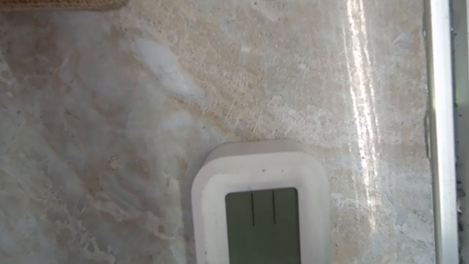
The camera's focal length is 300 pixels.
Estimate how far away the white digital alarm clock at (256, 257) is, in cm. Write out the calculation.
Physical span ≈ 5.2 cm
Edges: (197, 262), (330, 251)
Span in pixels = √((330 − 197)² + (262 − 251)²) = 133 px
Depth = focal length × physical span ÷ span in pixels = 300 × 5.2 ÷ 133 = 11.7 cm
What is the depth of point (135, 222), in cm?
14.6
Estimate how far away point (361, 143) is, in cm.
14.4
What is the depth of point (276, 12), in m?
0.135
